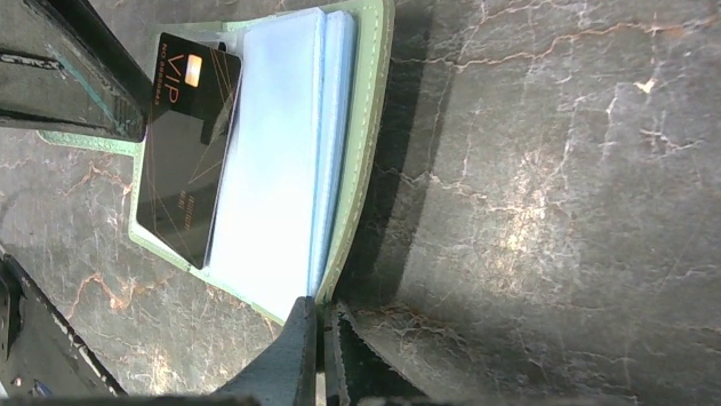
how far away is the dark credit card from the camera in this shot
Report lengths in mm. No need to be exact.

179

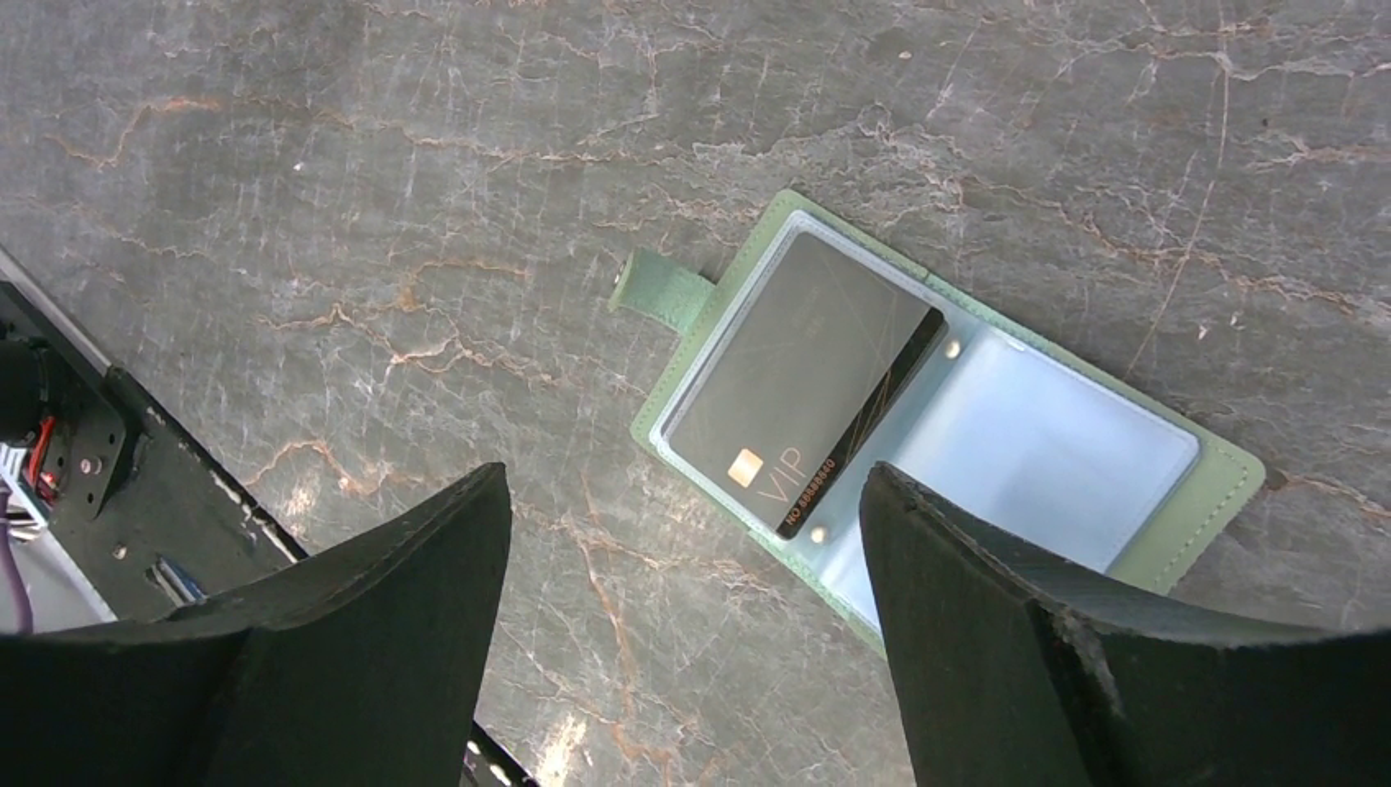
how far away is the small green strap from the camera in this shot
Report lengths in mm. No need to be exact.

246

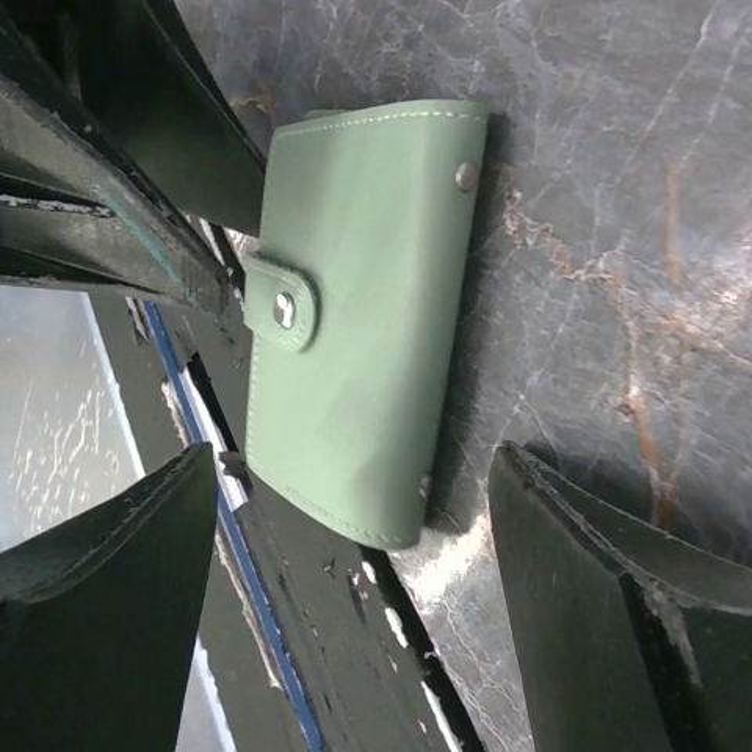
how far away is the card holder from the camera in this shot
Report lengths in mm. No need to be exact.

166

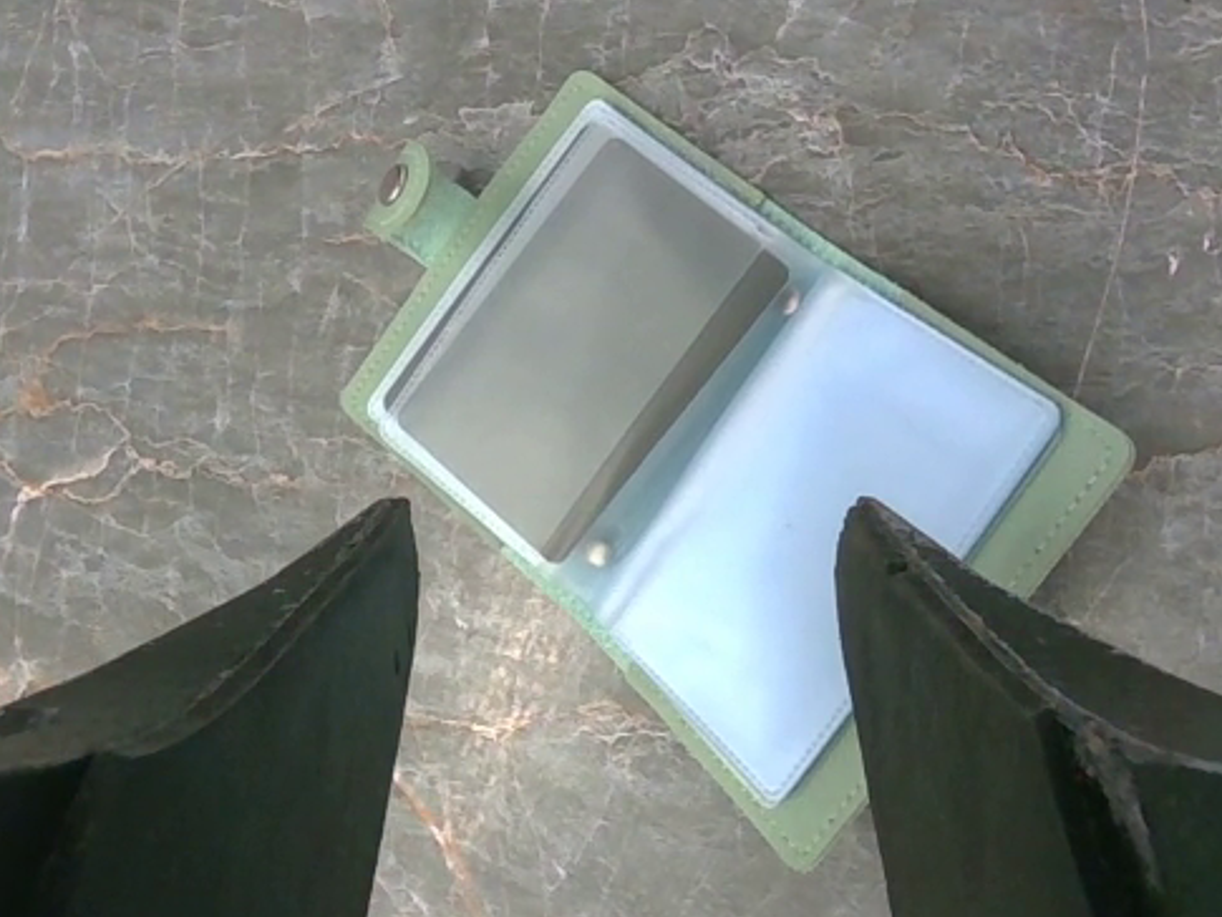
how far away is the small green strap at column 424, row 210 from the camera in this shot
Report lengths in mm. No need to be exact.

267

